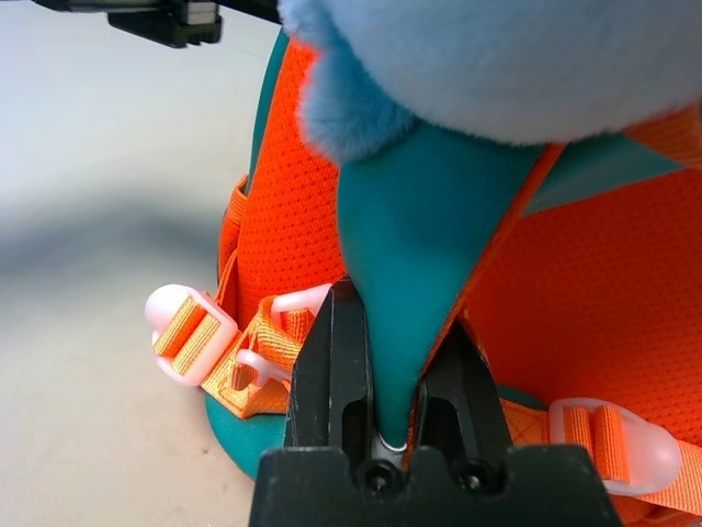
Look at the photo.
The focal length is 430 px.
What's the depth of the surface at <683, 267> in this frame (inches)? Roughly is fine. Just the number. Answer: 4
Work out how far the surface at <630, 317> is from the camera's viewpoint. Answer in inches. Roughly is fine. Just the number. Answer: 5
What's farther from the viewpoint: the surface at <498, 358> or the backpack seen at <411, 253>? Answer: surface at <498, 358>
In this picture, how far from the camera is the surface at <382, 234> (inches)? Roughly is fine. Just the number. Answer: 3
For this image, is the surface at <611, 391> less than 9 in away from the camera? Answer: Yes.
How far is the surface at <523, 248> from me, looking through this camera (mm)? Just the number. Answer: 122
